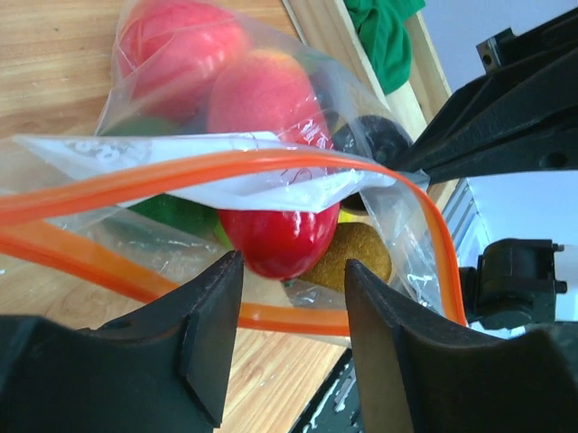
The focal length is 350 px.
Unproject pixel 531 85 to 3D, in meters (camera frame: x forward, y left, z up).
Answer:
(0.142, -0.096, 0.055)

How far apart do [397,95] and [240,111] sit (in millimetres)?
413

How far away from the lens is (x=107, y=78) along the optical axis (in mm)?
221

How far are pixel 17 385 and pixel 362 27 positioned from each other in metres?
0.390

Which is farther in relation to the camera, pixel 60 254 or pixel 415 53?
pixel 415 53

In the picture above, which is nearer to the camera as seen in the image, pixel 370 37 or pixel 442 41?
pixel 370 37

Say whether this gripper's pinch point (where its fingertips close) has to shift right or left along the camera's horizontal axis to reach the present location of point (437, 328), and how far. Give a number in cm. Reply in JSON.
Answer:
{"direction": "right", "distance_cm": 3.2}

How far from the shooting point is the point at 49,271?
0.182 m

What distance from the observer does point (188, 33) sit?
0.185 meters

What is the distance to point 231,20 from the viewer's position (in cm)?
20.0

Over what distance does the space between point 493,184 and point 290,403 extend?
0.574 m

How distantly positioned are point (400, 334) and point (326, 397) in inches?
10.48

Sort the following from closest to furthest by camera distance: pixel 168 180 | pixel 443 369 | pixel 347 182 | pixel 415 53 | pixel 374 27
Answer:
pixel 443 369, pixel 168 180, pixel 347 182, pixel 374 27, pixel 415 53

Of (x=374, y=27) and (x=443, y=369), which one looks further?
(x=374, y=27)

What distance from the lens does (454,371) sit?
51 millimetres

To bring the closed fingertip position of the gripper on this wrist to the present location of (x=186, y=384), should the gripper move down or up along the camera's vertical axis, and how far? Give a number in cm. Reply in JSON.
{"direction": "down", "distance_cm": 1.9}

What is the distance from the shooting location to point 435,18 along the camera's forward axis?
0.572 metres

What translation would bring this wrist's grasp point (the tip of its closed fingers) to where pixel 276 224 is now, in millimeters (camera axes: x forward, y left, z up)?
(6, 7, 17)

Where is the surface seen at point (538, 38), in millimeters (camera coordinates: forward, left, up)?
(172, -120, 89)

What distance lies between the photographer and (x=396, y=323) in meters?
0.081

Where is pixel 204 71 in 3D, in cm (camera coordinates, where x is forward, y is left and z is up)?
(18.2, 4.7, 7.7)

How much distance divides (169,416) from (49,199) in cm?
6.9

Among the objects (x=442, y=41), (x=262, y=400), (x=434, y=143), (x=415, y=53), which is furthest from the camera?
(x=442, y=41)

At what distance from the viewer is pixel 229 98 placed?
160 mm

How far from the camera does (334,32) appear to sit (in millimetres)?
349

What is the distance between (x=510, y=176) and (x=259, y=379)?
0.592m

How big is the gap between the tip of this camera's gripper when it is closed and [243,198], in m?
0.035
